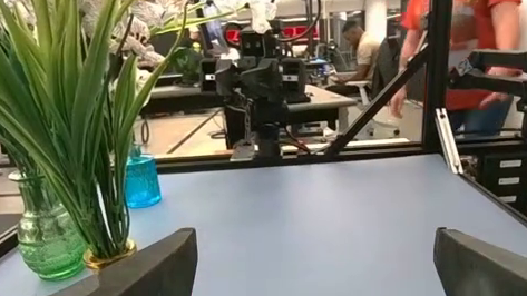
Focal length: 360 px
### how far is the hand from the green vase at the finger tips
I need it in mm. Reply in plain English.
I'd put it at 422 millimetres.

